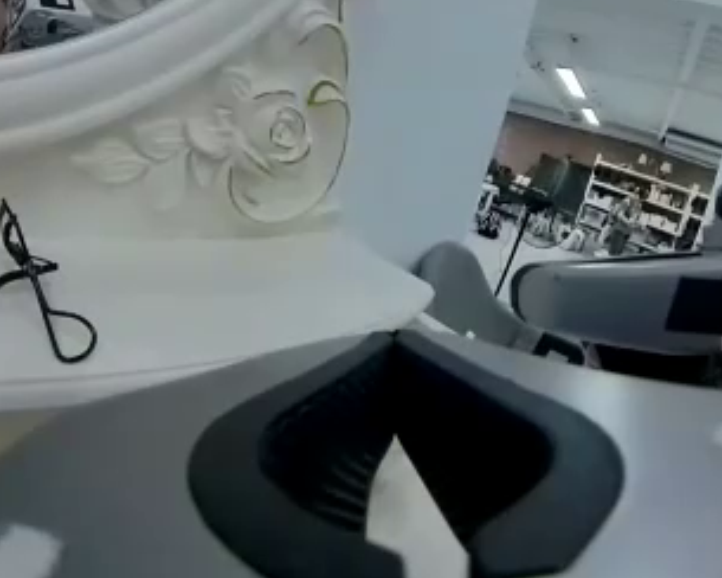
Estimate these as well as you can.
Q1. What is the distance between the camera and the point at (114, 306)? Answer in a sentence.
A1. The point at (114, 306) lies at roughly 0.180 metres from the camera.

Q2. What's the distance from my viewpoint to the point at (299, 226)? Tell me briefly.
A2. The depth of the point at (299, 226) is 0.337 metres.

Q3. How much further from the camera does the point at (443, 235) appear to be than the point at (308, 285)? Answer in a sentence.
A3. Behind the point at (308, 285), at a greater camera distance, sits the point at (443, 235), by 0.406 metres.

